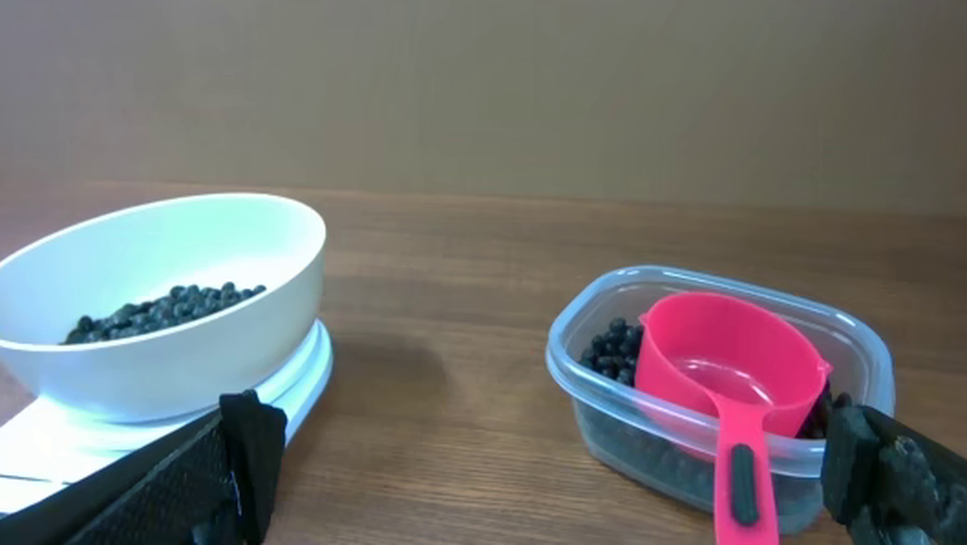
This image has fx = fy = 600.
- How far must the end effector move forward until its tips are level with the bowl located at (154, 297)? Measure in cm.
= 24.9
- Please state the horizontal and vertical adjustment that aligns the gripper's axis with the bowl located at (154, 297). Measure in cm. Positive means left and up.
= [25.9, -13.5]
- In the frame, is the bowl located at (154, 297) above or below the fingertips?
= above
